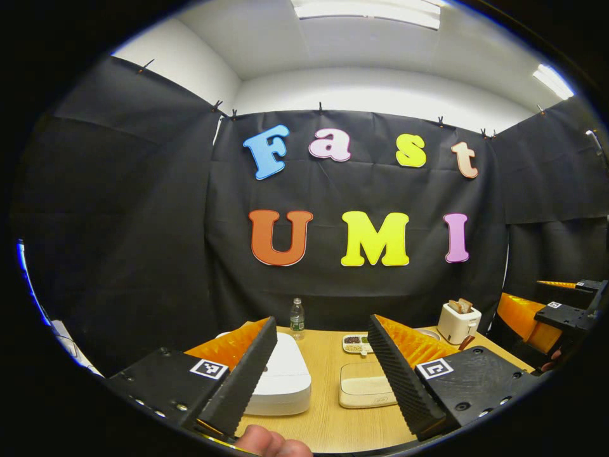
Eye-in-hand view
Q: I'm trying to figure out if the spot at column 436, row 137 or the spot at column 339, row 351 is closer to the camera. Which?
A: spot at column 339, row 351
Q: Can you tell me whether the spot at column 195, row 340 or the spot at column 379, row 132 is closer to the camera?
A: spot at column 195, row 340
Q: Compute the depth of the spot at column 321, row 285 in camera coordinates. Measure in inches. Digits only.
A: 34.7
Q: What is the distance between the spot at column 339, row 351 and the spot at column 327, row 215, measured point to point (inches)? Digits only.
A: 25.9
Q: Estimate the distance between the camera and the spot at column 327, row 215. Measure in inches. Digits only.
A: 36.7
